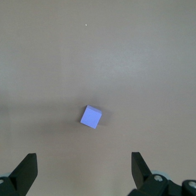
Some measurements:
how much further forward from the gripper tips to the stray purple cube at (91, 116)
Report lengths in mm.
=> 412
